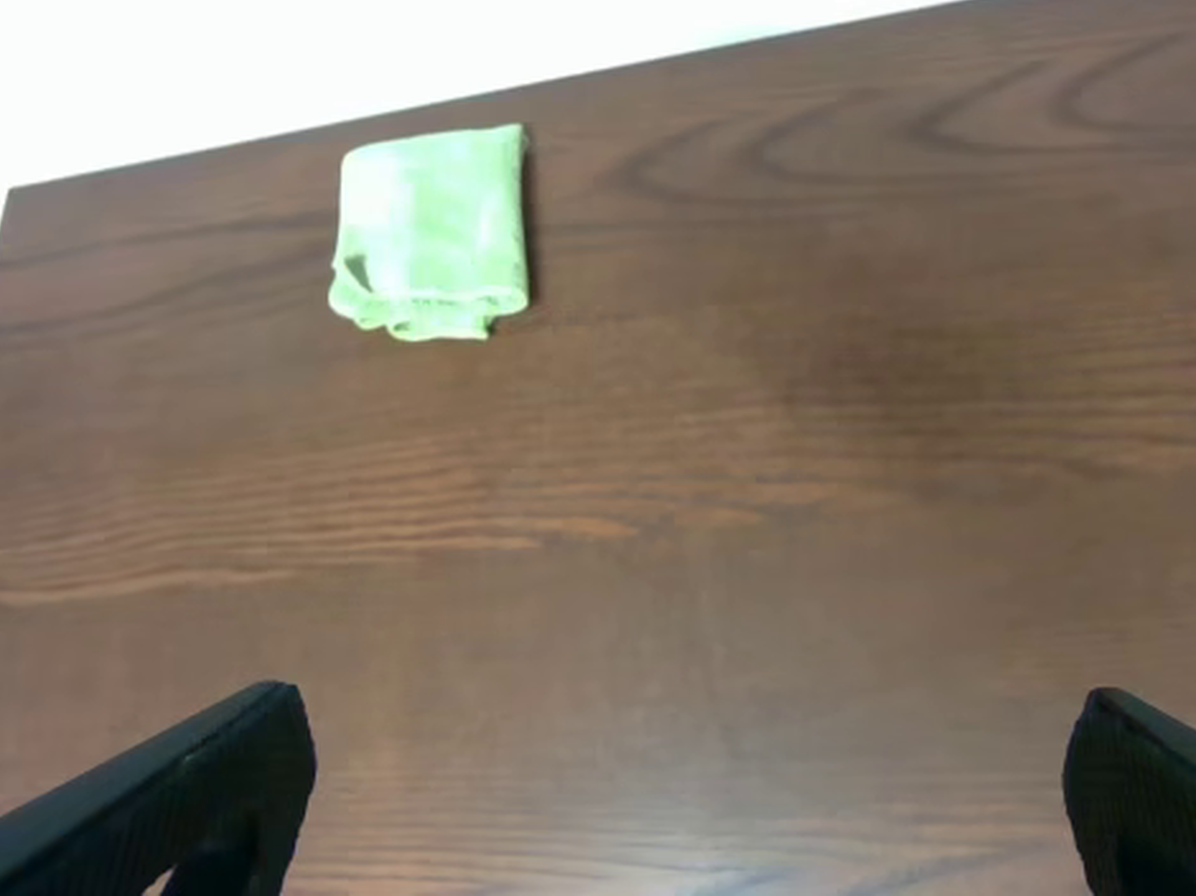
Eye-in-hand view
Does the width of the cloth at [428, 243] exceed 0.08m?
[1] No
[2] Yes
2
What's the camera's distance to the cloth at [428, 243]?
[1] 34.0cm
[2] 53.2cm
2
